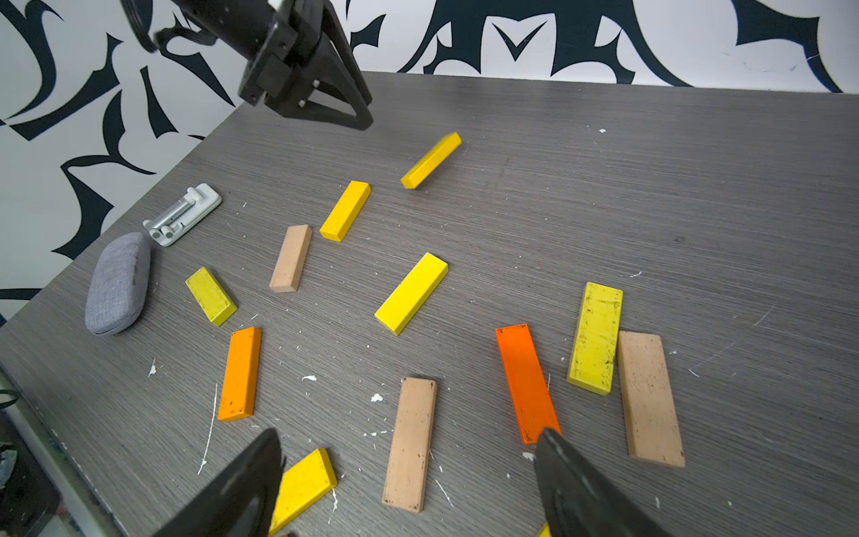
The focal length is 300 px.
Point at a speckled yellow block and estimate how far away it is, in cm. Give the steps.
Location: (451, 140)
Opposite edges: (404, 187), (458, 134)
Size in the image = sqrt((458 - 404)^2 + (187 - 134)^2) = 76 px
True size ≈ 10.4 cm
Depth = focal length * true size / size in the image = 300 * 10.4 / 76 = 41.1 cm
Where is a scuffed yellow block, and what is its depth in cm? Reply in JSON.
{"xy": [216, 304], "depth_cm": 37.4}
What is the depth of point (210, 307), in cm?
37.4
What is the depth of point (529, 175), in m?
0.383
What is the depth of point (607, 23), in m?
0.430
